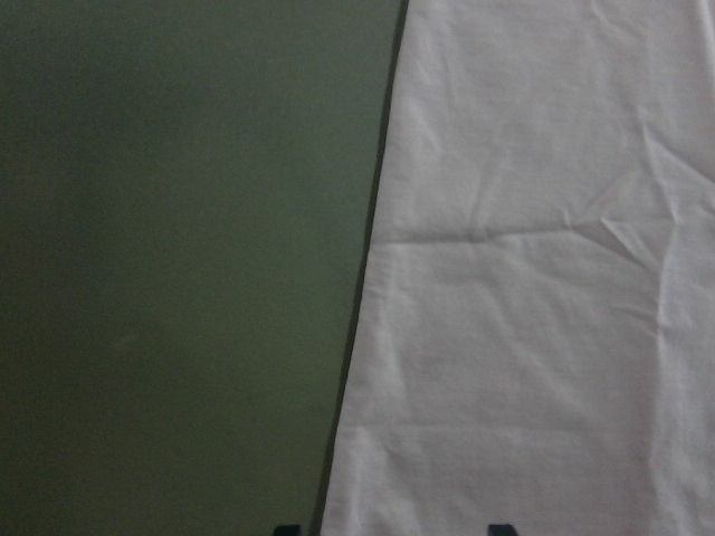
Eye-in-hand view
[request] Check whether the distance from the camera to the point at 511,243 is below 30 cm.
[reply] yes
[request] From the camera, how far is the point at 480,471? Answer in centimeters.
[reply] It's 17.0 cm away.
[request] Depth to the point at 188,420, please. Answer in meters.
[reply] I'd say 0.163 m.
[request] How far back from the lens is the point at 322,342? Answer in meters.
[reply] It's 0.170 m away.
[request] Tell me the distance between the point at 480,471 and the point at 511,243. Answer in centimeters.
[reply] Around 7.7 cm, point to point.
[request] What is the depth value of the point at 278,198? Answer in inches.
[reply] The depth is 6.8 in.
